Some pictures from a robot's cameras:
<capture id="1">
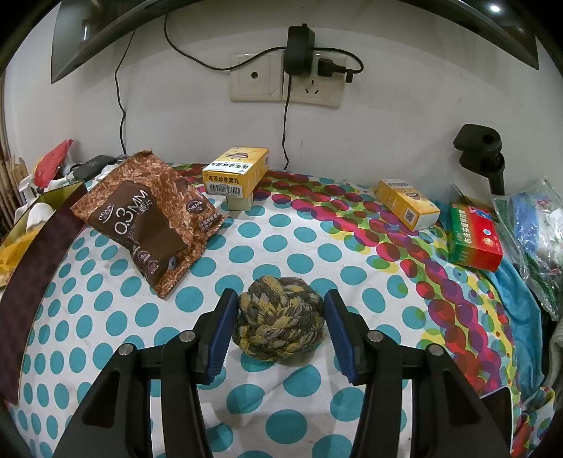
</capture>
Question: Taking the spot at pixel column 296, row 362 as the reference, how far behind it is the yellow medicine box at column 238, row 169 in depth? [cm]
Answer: ~8.1 cm

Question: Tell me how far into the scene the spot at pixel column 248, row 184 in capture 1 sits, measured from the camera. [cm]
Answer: ~21.5 cm

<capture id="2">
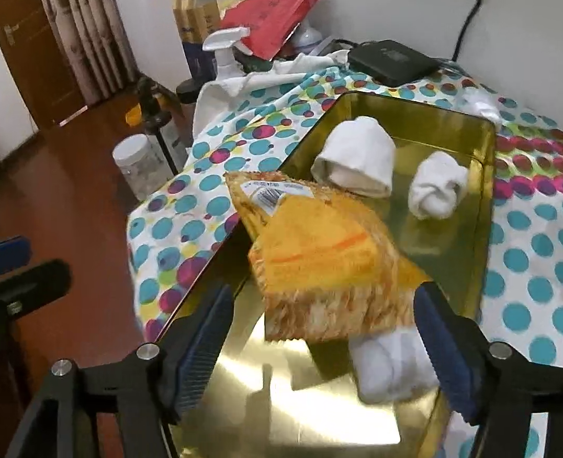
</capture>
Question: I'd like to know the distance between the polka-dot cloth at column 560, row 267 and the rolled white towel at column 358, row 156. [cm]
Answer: ~19.0 cm

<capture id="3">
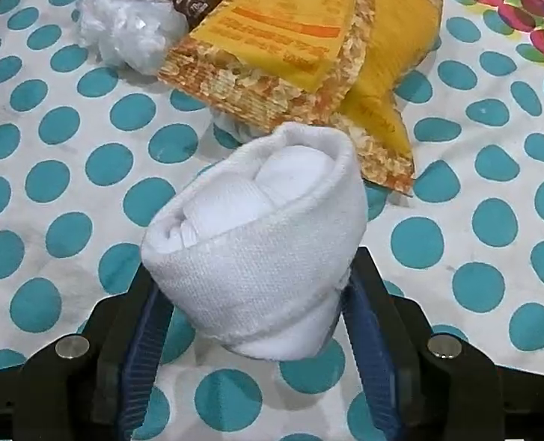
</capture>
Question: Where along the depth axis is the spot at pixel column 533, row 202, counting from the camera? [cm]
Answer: ~19.8 cm

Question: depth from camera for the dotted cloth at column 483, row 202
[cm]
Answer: ~19.8 cm

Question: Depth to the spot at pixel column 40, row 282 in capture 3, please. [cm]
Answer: ~17.9 cm

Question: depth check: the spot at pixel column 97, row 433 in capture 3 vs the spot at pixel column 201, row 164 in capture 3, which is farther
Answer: the spot at pixel column 201, row 164 in capture 3

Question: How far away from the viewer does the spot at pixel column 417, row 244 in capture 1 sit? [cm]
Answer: ~21.8 cm

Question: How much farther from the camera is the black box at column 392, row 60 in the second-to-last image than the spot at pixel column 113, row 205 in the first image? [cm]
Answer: 24.6 cm

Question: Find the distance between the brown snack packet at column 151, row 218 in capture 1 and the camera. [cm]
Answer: ~16.8 cm

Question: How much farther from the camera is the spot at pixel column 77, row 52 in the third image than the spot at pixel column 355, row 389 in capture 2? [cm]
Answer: 6.8 cm

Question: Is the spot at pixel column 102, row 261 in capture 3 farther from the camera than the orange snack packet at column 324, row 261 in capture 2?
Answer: yes

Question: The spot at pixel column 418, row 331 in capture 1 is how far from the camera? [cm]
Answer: ~13.7 cm

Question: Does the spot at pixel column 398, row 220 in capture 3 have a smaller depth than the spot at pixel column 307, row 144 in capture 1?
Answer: yes

